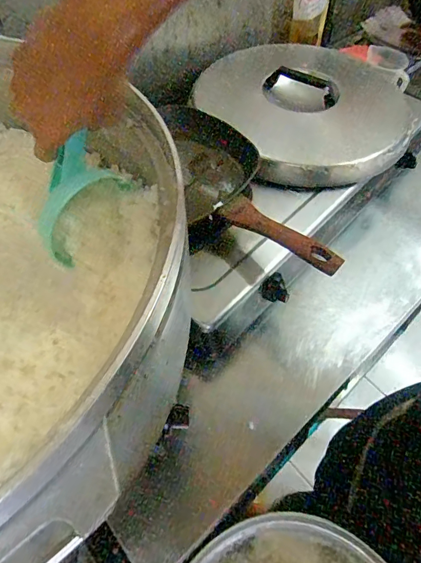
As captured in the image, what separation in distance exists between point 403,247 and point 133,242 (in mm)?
578

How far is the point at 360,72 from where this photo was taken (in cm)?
79.2

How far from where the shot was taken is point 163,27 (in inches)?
28.85

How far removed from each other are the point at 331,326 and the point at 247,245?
0.205 meters

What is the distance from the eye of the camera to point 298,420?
60.4 cm

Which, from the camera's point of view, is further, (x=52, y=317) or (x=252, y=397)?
(x=252, y=397)

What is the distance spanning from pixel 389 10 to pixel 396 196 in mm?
582

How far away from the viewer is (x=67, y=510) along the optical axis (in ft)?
0.700

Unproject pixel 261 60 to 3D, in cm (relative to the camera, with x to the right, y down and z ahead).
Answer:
(11.6, -48.7, 82.0)

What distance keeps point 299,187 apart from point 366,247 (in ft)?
0.618

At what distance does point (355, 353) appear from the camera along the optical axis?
65.5 centimetres

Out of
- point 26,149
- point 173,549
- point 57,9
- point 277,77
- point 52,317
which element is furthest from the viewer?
point 277,77

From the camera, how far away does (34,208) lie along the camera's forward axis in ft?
1.536

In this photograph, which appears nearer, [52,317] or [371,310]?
[52,317]

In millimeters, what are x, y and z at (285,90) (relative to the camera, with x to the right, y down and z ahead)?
(149, -373, 731)

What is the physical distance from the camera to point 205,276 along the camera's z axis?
1.982 ft

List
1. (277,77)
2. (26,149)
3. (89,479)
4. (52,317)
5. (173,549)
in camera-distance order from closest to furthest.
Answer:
(89,479)
(52,317)
(26,149)
(173,549)
(277,77)

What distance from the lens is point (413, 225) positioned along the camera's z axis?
0.763 metres

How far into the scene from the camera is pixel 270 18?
34.37 inches

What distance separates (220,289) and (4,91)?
1.184 ft

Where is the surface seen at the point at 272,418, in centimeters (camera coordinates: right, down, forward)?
(9.3, 19.1, 60.9)

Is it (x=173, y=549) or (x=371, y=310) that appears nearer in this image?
(x=173, y=549)

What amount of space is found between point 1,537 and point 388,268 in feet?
2.201
